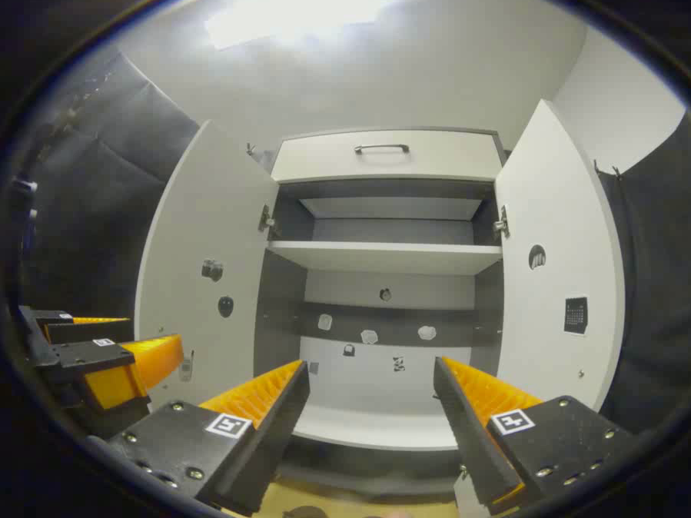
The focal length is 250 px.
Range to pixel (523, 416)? Approximately 54 millimetres.
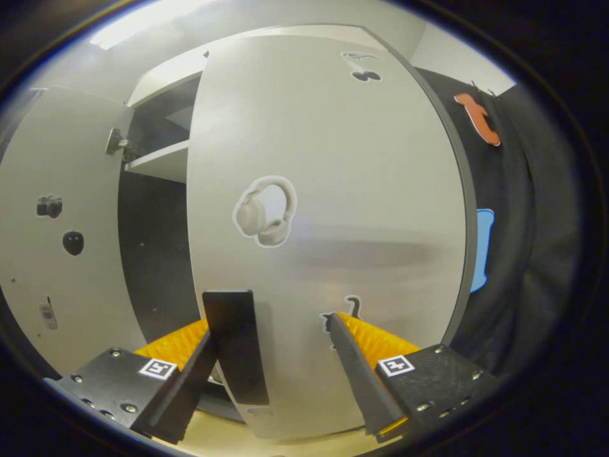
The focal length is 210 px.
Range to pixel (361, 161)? Approximately 145 millimetres.
